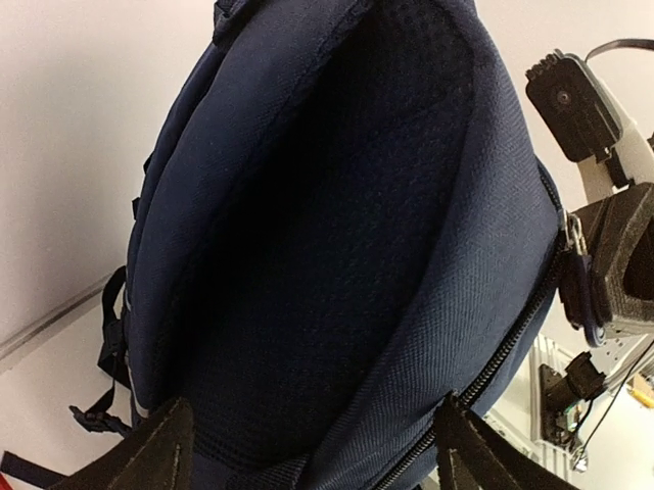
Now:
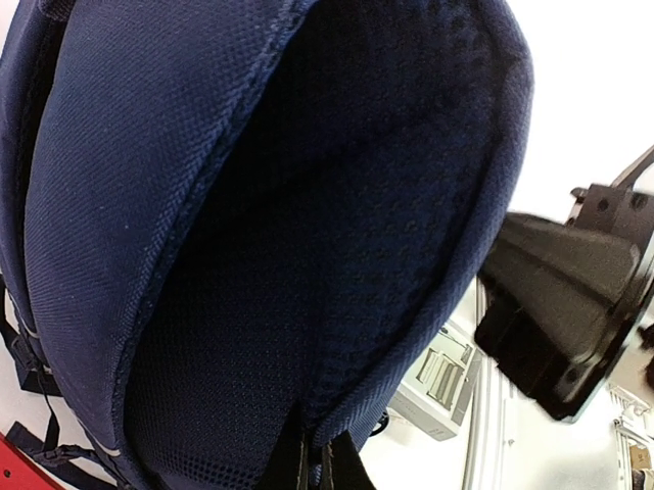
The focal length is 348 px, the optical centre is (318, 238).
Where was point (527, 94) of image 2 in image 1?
moved
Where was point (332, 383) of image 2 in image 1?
moved
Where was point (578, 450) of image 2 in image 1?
out of view
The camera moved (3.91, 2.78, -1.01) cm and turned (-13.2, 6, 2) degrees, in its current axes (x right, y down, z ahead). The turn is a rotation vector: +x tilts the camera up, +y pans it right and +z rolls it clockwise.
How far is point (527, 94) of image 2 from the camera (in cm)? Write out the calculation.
Match in image 1: it moved, so can't triangulate
Estimated depth ≈ 6.1 cm
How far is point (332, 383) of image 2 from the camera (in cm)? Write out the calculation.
Match in image 1: it moved, so can't triangulate
Estimated depth ≈ 7.6 cm
